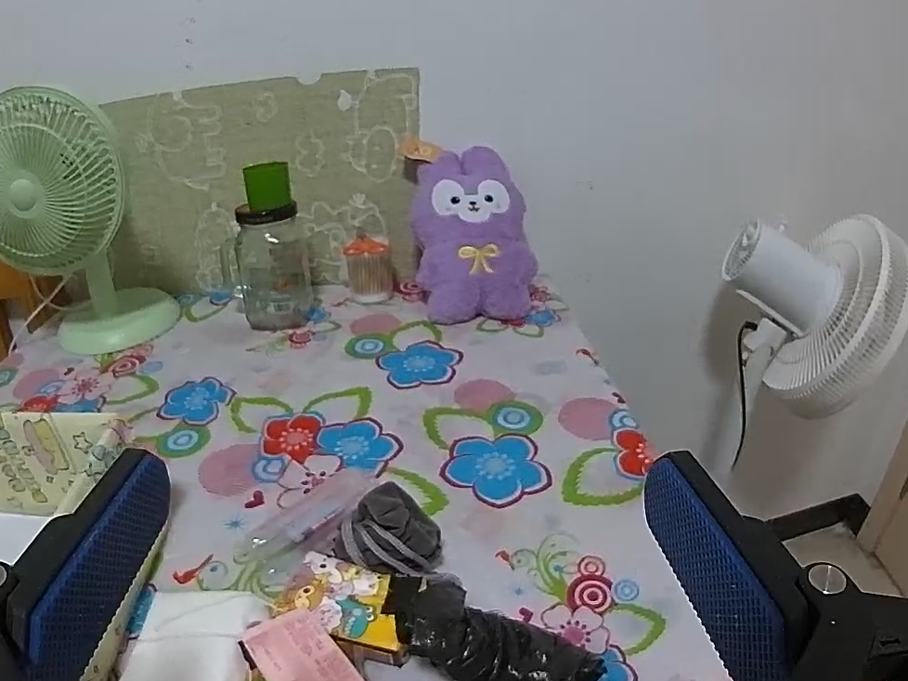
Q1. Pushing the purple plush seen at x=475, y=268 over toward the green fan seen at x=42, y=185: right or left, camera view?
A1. Left

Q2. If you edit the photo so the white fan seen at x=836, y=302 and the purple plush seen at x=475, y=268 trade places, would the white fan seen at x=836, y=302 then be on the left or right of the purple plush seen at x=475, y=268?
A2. Left

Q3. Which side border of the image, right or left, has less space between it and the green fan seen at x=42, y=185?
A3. Left

